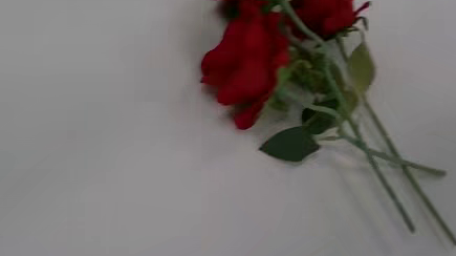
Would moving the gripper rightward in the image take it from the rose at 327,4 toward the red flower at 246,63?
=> no
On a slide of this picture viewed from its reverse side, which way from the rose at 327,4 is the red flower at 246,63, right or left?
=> right
